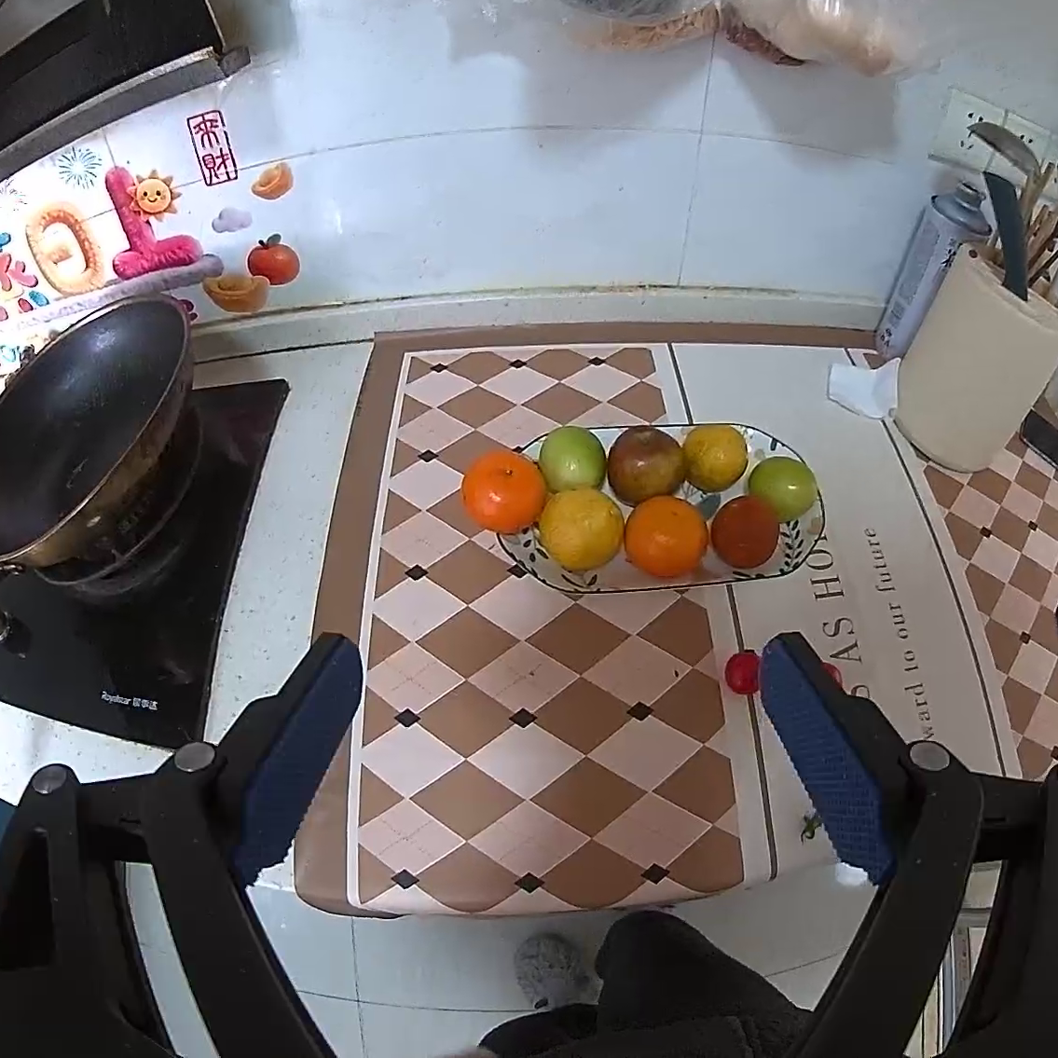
Say how far the black cooktop at pixel 126,668 is from the plate at pixel 799,534. I need it in cm. -> The distance is about 59.0 centimetres.
Not the length, the width: how wide is the orange at pixel 665,529? I need it in cm. -> The orange at pixel 665,529: about 6.1 centimetres.
what is distance of the yellow fruit at pixel 582,525 to the camera
I need it in cm. -> The camera is 39.9 centimetres from the yellow fruit at pixel 582,525.
gripper aperture needed for the yellow fruit at pixel 582,525? I need it in cm. -> 6.0 centimetres
What's the depth of the black cooktop in this frame? I need it in cm. -> Estimated at 37.0 centimetres.
